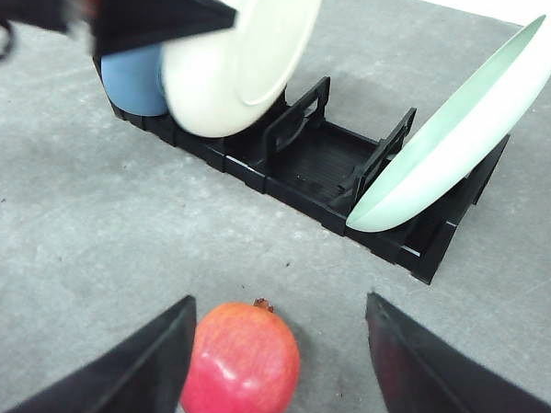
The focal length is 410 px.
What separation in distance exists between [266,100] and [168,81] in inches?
3.29

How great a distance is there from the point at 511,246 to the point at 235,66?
11.10 inches

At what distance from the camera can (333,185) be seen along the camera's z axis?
0.408 m

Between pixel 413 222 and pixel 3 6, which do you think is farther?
pixel 413 222

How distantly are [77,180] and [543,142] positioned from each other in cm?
49.6

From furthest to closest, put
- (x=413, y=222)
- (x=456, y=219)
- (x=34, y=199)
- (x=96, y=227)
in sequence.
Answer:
1. (x=34, y=199)
2. (x=96, y=227)
3. (x=413, y=222)
4. (x=456, y=219)

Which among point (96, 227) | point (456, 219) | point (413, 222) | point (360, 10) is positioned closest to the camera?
point (456, 219)

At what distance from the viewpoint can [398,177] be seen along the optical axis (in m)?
0.336

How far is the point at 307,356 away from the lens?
1.021ft

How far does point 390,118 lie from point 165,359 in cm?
44.0

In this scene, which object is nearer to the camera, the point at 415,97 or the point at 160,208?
the point at 160,208

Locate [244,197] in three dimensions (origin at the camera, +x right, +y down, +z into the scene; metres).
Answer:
(-0.031, -0.009, 0.414)

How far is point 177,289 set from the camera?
1.150ft

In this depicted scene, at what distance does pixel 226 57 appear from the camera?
0.860ft

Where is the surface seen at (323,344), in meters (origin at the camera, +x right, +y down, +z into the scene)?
(0.036, 0.105, 0.316)

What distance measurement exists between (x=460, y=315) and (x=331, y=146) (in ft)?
0.680

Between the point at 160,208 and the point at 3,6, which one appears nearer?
the point at 3,6

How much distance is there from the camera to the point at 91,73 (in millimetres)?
566

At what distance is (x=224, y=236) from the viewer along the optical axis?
15.11 inches

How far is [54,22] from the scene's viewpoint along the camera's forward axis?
23.8cm

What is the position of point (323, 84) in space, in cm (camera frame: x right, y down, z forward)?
(4.7, -11.9, 40.6)

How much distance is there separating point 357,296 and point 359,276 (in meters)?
0.019

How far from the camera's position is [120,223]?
1.304ft
